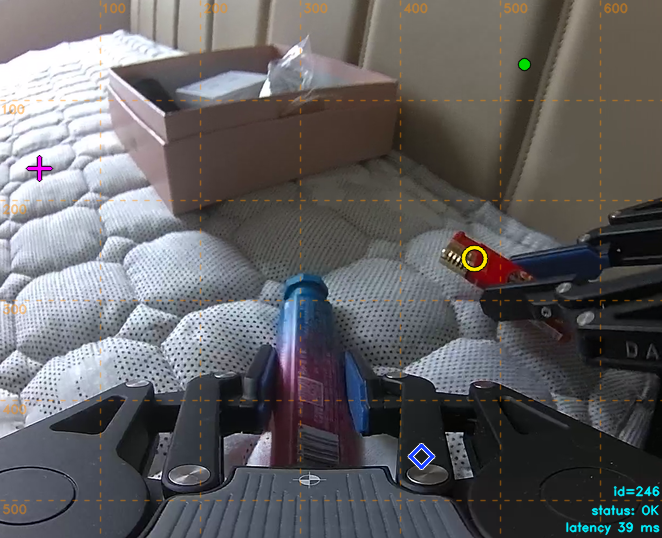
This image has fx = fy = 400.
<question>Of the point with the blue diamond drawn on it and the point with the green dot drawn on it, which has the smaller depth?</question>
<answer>point with the blue diamond drawn on it</answer>
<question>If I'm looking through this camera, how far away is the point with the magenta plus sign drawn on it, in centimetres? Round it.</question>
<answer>28</answer>
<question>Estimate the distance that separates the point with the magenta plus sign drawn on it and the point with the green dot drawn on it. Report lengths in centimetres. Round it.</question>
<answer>40</answer>
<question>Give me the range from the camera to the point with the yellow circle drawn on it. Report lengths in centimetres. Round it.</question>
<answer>20</answer>
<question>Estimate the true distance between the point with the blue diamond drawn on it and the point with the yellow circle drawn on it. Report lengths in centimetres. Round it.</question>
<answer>15</answer>
